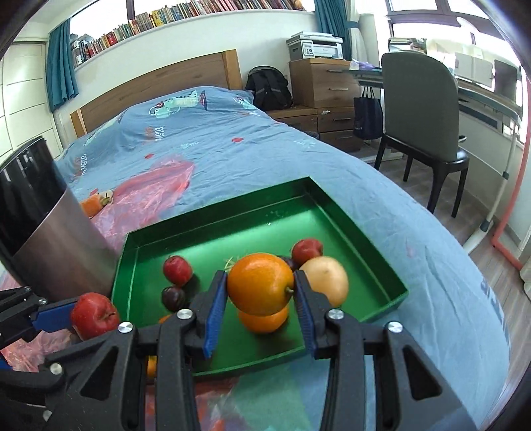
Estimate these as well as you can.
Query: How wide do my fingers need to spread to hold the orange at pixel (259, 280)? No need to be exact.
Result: The orange at pixel (259, 280): about 3 cm.
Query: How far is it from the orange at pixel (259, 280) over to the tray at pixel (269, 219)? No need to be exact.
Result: 19 cm
